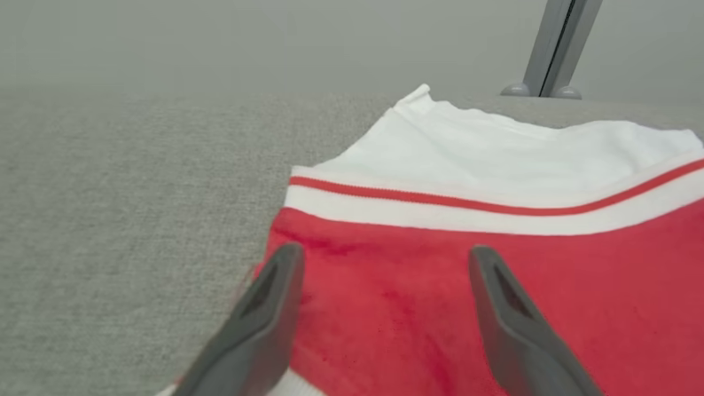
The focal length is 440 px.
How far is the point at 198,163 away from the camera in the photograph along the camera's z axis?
0.622ft

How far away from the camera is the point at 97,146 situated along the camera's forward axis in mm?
202

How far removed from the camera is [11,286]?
13.5cm

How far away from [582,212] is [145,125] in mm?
198

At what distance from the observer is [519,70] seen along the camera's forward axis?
0.537 m

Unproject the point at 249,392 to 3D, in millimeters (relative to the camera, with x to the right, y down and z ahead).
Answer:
(-17, 32, 71)

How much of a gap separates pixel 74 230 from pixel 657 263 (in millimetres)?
200

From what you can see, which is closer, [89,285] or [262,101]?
[89,285]

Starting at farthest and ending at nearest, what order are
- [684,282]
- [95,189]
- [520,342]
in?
[95,189] > [684,282] > [520,342]

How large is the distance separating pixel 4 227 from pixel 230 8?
0.412 m

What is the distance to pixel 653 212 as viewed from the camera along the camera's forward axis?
0.154m

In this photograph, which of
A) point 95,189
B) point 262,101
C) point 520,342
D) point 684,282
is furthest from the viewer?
point 262,101

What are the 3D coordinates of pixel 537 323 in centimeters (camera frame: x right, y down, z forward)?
(3.4, 2.3, 7.5)

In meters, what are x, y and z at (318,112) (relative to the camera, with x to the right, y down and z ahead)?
(-0.017, -0.043, 0.228)

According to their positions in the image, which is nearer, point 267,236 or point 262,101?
point 267,236

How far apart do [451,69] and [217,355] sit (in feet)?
1.716

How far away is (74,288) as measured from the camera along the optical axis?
0.441 feet

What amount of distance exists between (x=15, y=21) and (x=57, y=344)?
0.560 meters

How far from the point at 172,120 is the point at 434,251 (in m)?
0.150

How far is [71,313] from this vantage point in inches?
5.01

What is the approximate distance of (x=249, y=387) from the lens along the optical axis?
7.1 centimetres

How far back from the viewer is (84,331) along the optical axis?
0.122 metres
